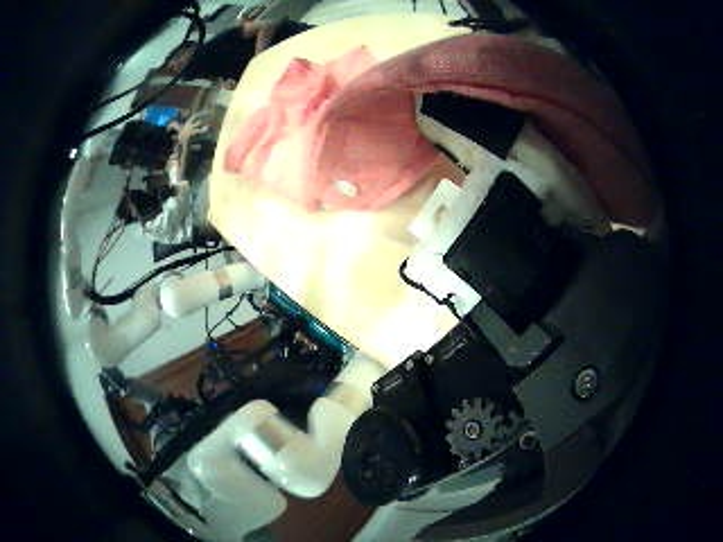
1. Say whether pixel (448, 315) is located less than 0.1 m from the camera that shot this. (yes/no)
No
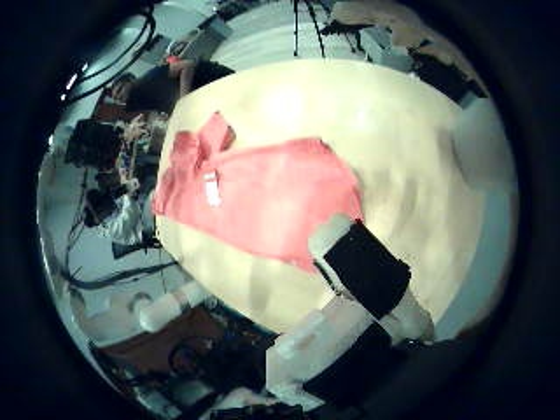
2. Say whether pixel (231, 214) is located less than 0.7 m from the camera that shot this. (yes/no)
Yes
